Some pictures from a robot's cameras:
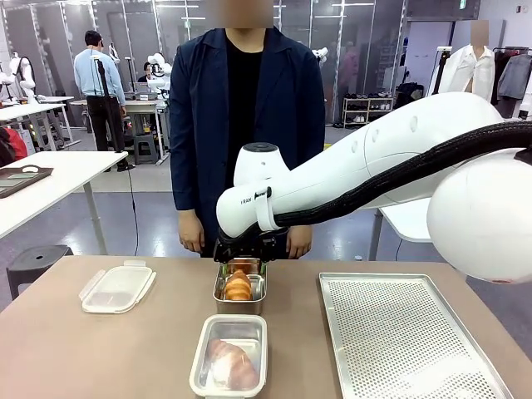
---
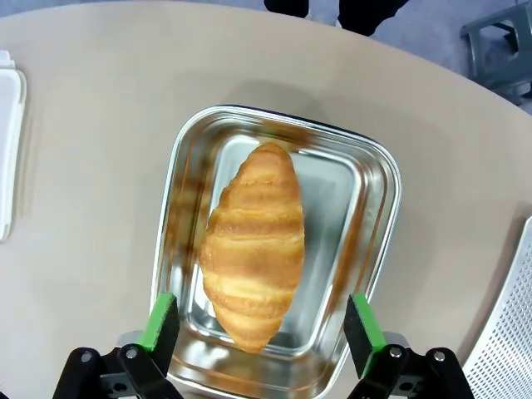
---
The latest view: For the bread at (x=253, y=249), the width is 6.5 cm.
